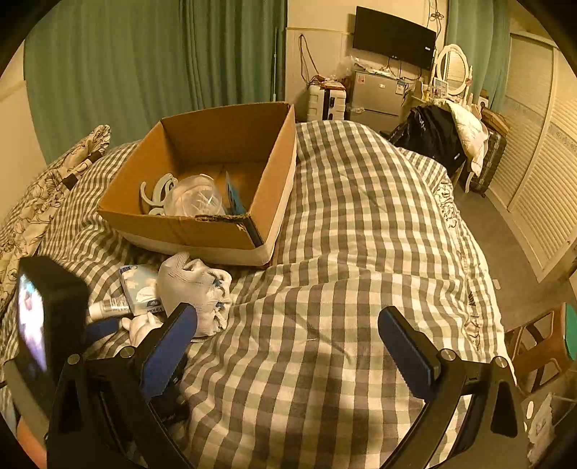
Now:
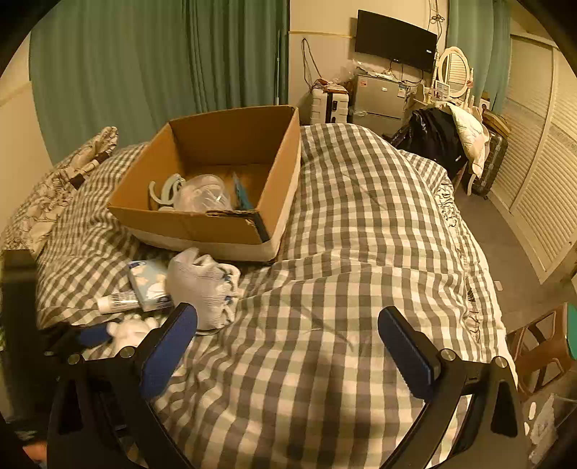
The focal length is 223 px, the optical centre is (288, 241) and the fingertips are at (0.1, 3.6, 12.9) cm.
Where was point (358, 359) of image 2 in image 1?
[355, 372]
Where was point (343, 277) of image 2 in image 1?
[341, 284]
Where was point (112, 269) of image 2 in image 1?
[103, 273]
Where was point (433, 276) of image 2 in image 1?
[434, 283]
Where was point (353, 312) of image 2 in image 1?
[351, 322]
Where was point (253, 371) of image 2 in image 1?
[246, 384]
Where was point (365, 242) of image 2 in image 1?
[363, 246]
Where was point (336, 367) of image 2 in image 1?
[333, 380]
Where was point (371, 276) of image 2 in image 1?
[371, 284]
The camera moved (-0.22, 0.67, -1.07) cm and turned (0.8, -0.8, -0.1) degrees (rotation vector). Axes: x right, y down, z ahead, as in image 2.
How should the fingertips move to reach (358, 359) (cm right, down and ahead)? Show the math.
Same point in image 1: (355, 372)
Lens distortion: too large to triangulate
Estimated depth ≈ 13.2 cm
Right of the camera ≈ 4.8 cm
Down from the camera ≈ 8.1 cm
Offset = (right, down, depth) - fingertips = (4.8, 8.1, 13.2) - (0.1, 3.6, 12.9) = (4.7, 4.5, 0.3) cm
Between the fingers? no
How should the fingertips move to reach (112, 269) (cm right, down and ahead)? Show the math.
Same point in image 1: (103, 273)
Lens distortion: too large to triangulate
Estimated depth ≈ 21.9 cm
Right of the camera ≈ -22.7 cm
Down from the camera ≈ 3.5 cm
Offset = (right, down, depth) - fingertips = (-22.7, 3.5, 21.9) - (0.1, 3.6, 12.9) = (-22.8, -0.1, 9.0) cm
Between the fingers? no
